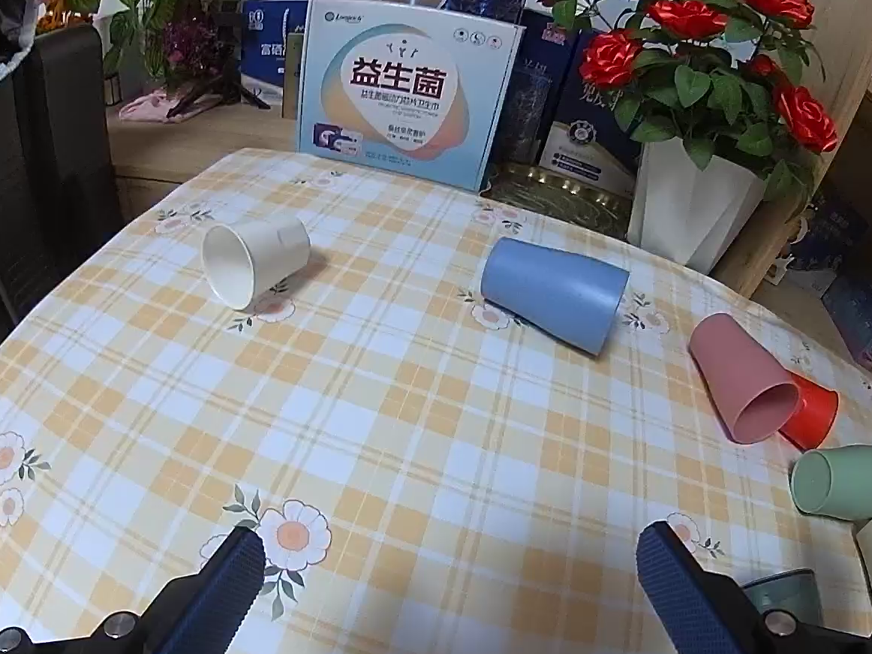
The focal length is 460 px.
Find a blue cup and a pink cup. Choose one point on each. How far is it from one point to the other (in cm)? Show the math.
Blue cup: pixel (569, 293), depth ≈ 32.2 cm
Pink cup: pixel (753, 392), depth ≈ 29.8 cm
Offset across the image ≈ 16.1 cm
Depth offset = 32.2 - 29.8 = 2.4 cm
Straight-line distance = √(offset across the image² + depth offset²) = √(16.1² + 2.4²) = 16.3 cm
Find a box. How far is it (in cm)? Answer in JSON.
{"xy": [403, 87], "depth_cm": 48.6}
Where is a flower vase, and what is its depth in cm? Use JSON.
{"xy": [690, 212], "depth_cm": 44.8}
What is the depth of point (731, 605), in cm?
7.2
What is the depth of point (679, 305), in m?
0.453
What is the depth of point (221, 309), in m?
0.314
